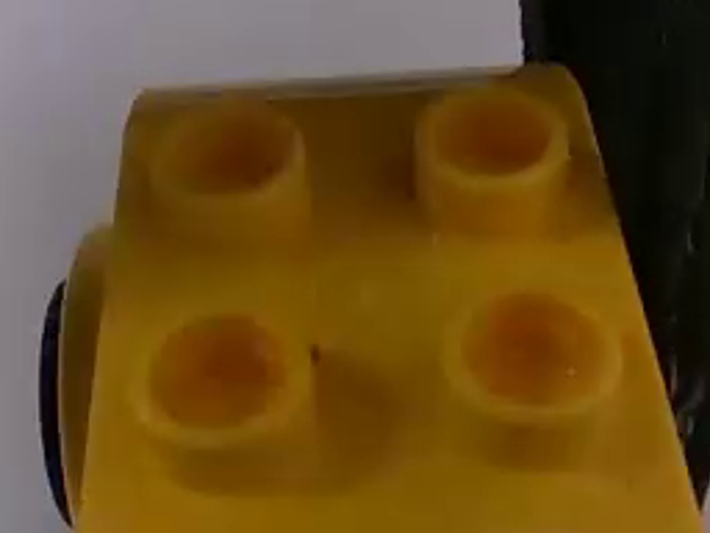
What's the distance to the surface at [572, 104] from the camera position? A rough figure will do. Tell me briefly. It's 81 millimetres away.
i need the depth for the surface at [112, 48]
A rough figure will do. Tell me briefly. Approximately 171 millimetres.
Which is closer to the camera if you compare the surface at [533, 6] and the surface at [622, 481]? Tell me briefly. The surface at [622, 481] is closest.
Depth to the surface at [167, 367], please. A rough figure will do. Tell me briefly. Roughly 65 millimetres.
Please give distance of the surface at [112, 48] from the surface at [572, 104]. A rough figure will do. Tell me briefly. Somewhere around 106 millimetres.
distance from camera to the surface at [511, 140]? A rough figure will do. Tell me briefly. About 76 millimetres.
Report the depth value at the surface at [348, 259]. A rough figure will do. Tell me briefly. It's 71 millimetres away.
